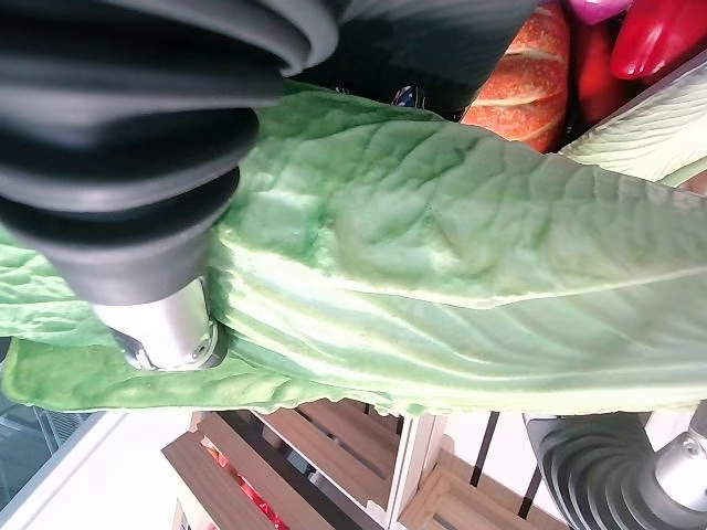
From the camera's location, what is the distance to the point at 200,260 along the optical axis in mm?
78

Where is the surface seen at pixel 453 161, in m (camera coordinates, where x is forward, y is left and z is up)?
(0.085, -0.028, 0.029)

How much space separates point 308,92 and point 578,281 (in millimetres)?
80

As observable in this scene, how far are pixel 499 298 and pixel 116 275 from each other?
0.269ft

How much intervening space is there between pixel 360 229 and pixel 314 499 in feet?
2.287

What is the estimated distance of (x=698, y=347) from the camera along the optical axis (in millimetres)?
82

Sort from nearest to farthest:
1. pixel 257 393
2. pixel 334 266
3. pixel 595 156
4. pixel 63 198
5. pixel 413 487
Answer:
pixel 63 198 → pixel 334 266 → pixel 257 393 → pixel 595 156 → pixel 413 487

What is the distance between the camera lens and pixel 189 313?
0.290 feet

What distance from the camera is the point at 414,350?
93 millimetres

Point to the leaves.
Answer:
(443, 254)

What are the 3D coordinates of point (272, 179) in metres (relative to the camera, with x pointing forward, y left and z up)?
(0.083, 0.015, 0.024)

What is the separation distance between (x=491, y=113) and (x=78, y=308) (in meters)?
0.393

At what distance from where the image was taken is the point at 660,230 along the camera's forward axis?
83mm

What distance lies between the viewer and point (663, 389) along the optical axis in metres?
0.087

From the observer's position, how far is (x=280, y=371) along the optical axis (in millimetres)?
108

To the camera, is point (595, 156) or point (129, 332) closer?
point (129, 332)

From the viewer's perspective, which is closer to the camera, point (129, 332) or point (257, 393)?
point (129, 332)

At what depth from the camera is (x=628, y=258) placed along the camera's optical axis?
3.20 inches
